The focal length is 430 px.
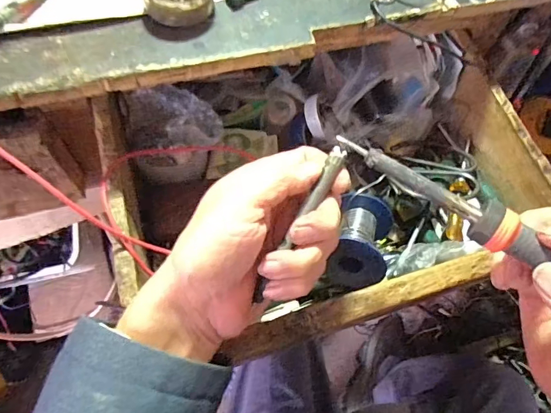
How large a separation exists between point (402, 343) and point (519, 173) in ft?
2.154

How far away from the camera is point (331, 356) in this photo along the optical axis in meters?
1.091

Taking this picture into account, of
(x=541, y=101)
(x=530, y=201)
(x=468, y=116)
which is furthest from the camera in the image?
(x=541, y=101)

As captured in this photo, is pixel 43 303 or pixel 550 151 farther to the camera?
pixel 43 303

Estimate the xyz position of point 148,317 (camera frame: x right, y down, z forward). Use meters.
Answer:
(-0.072, 0.062, 0.252)

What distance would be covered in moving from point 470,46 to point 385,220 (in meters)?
0.210

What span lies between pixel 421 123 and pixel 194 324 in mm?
341

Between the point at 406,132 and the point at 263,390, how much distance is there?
0.344m

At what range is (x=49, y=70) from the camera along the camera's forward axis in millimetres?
294

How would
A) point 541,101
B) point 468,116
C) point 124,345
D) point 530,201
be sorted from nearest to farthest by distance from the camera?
point 124,345 < point 530,201 < point 468,116 < point 541,101

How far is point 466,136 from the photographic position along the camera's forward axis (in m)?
0.473

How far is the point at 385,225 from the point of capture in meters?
0.465

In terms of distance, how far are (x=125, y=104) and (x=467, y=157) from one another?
36.7 cm

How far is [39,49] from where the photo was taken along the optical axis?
30.1 centimetres

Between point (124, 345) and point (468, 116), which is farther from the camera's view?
point (468, 116)

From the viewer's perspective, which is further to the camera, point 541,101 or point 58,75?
point 541,101

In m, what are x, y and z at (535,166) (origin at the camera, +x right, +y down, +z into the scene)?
(0.248, -0.040, 0.399)

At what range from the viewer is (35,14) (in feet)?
1.012

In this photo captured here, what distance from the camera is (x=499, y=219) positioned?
234 millimetres

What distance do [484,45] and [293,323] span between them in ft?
1.235

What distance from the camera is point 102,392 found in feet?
0.807

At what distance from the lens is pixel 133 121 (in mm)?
435

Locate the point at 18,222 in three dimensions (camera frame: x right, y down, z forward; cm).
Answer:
(-40.4, 2.3, 68.5)
